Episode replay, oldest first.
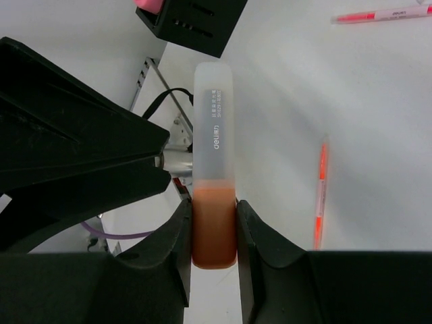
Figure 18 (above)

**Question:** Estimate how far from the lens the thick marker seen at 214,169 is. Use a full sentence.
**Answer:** The camera sees the thick marker seen at 214,169 at a depth of 0.143 meters.

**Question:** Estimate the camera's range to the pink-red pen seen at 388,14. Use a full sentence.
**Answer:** The pink-red pen seen at 388,14 sits 0.277 meters from the camera.

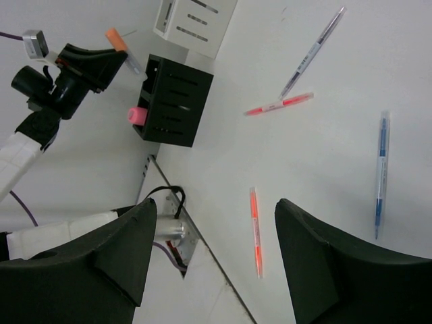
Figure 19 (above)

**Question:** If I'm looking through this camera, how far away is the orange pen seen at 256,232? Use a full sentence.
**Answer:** Relative to the camera, the orange pen seen at 256,232 sits at a depth of 0.455 meters.

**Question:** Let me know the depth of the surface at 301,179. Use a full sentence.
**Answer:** In camera coordinates, the surface at 301,179 has a depth of 0.395 meters.

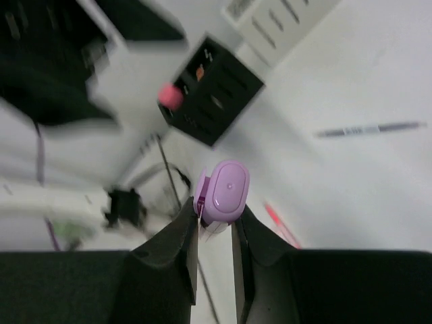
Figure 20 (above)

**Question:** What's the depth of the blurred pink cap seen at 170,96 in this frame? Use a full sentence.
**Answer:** In this image, the depth of the blurred pink cap seen at 170,96 is roughly 0.542 meters.

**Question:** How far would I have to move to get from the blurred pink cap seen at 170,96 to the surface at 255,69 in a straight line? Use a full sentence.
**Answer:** The estimated distance from the surface at 255,69 to the blurred pink cap seen at 170,96 is 0.213 meters.

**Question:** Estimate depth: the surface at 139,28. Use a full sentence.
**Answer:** The camera is separated from the surface at 139,28 by 0.186 meters.

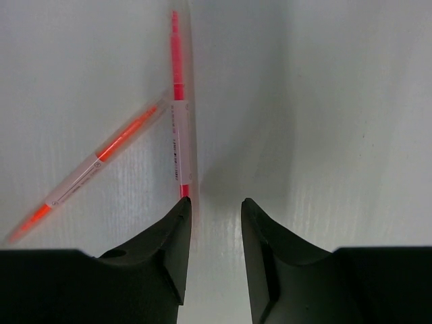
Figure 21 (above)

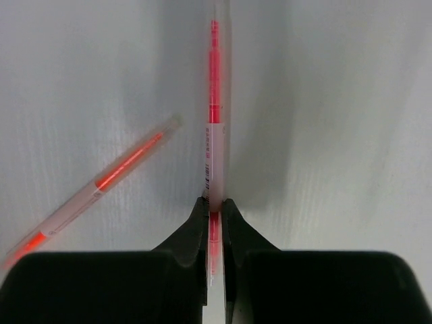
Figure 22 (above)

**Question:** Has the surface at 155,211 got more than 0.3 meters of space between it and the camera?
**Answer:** No.

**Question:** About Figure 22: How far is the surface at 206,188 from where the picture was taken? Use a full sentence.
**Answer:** The camera is separated from the surface at 206,188 by 0.145 meters.

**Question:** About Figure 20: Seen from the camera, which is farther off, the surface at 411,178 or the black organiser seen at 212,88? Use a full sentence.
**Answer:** Of the two, the surface at 411,178 and the black organiser seen at 212,88, the farther is the black organiser seen at 212,88.

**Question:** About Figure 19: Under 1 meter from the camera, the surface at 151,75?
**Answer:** Yes.

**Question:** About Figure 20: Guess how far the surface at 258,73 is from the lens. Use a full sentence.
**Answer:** The z-distance from the camera to the surface at 258,73 is 0.602 meters.

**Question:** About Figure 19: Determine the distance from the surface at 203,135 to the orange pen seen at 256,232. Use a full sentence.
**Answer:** From the surface at 203,135 to the orange pen seen at 256,232 it is 0.287 meters.

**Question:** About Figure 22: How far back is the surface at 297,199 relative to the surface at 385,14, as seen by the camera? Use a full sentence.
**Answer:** The camera's distance to the surface at 297,199 is greater than its distance to the surface at 385,14 by 0.032 meters.

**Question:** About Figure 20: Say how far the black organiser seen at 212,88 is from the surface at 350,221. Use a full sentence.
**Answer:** The Euclidean distance from the black organiser seen at 212,88 to the surface at 350,221 measures 0.341 meters.

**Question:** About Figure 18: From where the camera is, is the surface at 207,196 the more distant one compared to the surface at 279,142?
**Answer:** No.

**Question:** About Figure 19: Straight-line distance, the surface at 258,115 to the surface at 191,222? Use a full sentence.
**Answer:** A string stretched from the surface at 258,115 to the surface at 191,222 would measure 0.310 meters.

